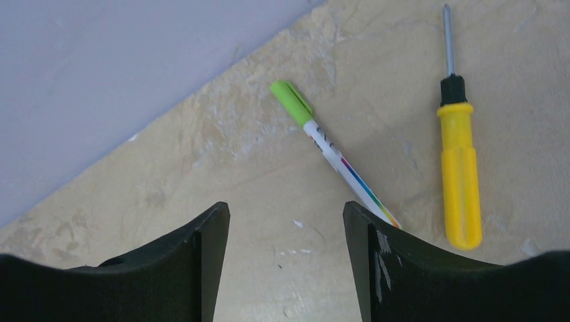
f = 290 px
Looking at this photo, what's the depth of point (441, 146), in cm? 17.9 centimeters from the camera.
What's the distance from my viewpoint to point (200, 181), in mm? Roughly 243 millimeters.
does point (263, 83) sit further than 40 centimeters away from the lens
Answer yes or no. No.
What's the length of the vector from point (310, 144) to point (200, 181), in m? Somewhere around 0.099 meters.
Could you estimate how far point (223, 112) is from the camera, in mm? 243 millimeters, roughly.
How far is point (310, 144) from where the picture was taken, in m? Estimated at 0.211 meters.
